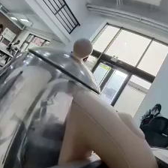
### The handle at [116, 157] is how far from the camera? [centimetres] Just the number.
7

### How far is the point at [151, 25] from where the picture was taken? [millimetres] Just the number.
3842

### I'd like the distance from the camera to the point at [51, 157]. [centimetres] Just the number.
11

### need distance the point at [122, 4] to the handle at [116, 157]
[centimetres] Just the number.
619

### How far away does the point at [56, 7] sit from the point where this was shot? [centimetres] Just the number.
474

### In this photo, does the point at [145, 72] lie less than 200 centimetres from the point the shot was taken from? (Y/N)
N

